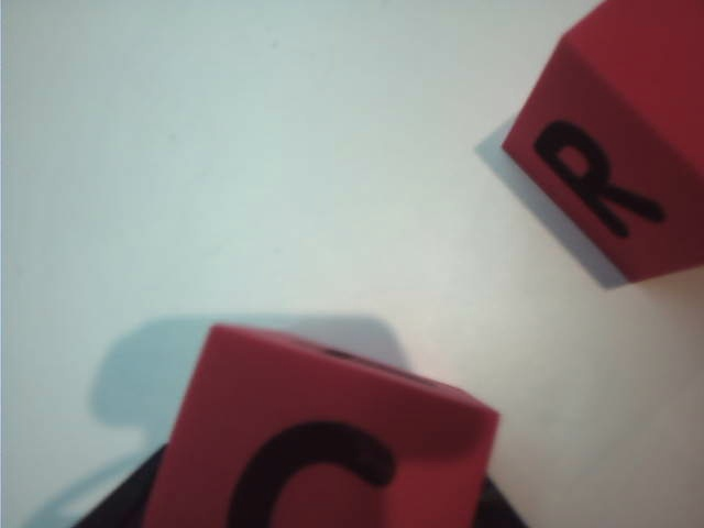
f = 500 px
[request] how far away is the point at [678, 231] from the camera in this shot
I need it in inches. Spell it out.
[reply] Four inches.
[request] How far is the point at [509, 447] from me, looking through this camera in inches? Spell it out.
[reply] Five inches.
[request] Quick one: depth of the point at [373, 190] in inches? Spell it out.
[reply] Five inches.
[request] How far does the point at [486, 191] lie from the point of view of this shot in inches? Spell it out.
[reply] Five inches.
[request] how far the point at [509, 447] from the point at [80, 244]
I need it in inches. Spell it out.
[reply] Five inches.
[request] Estimate how far the point at [486, 191] lies from the point at [525, 447] in the physical scene. I need it in inches. Spell it out.
[reply] Three inches.
